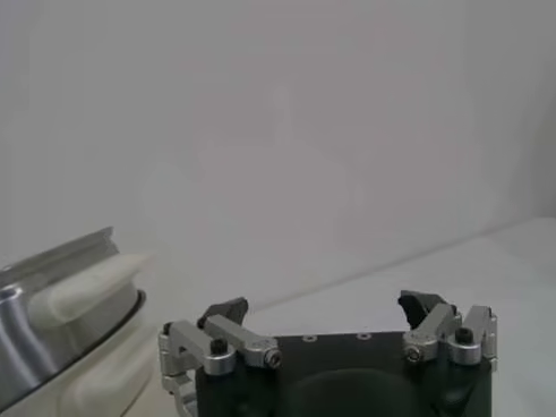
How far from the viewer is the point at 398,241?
23.15 inches

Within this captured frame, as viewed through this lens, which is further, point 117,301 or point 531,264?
point 531,264

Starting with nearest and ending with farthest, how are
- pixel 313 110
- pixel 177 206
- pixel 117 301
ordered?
pixel 117 301 < pixel 313 110 < pixel 177 206

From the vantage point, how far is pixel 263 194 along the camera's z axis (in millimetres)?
600

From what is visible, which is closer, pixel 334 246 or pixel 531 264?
pixel 531 264

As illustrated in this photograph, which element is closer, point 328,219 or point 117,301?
point 117,301

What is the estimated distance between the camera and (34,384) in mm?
247

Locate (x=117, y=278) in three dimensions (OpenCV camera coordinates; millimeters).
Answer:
(-118, 52, 283)

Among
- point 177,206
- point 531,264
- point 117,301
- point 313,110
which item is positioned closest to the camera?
point 117,301

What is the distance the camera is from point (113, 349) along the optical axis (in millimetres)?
289

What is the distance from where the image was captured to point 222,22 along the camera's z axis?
550 mm

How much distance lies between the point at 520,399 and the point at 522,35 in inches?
18.85

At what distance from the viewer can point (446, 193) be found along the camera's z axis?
1.840ft

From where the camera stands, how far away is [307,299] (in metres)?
0.602

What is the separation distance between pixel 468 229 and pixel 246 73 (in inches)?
16.54

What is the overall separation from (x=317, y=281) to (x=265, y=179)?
0.624ft

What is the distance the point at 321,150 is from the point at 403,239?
19.5 cm

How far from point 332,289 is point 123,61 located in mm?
482

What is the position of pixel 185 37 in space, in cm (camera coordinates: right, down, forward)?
(-13.6, -25.2, 56.5)

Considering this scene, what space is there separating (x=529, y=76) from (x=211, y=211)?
0.517 meters

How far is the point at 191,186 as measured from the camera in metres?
0.616

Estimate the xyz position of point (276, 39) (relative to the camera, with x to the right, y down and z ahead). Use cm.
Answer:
(-0.1, -24.4, 54.3)

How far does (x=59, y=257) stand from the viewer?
283mm
